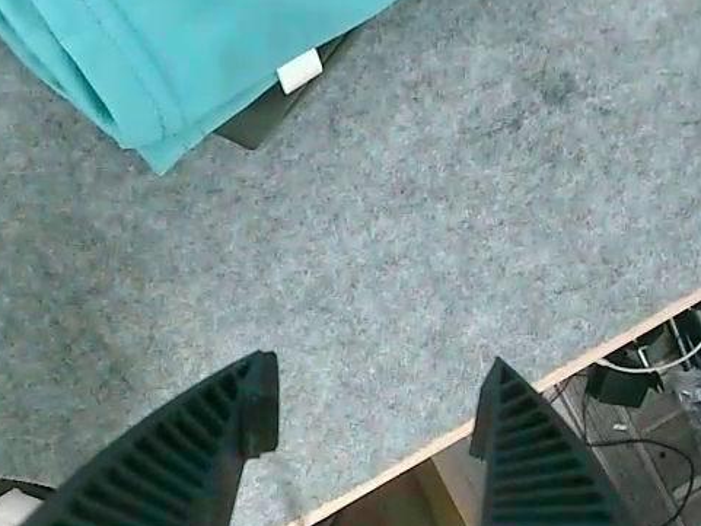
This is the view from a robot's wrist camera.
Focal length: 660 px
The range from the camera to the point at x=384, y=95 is 23.5 cm.
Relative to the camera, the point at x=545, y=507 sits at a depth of 9.1 cm.
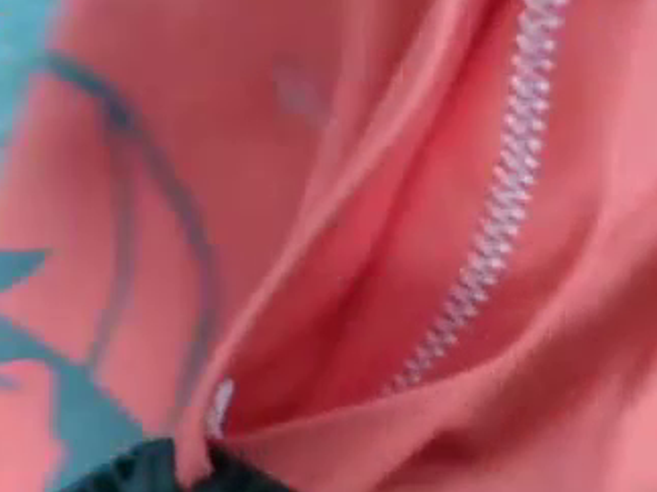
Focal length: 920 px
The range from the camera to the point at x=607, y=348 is 17.0 cm.
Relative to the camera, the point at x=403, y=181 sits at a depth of 17.2 cm.
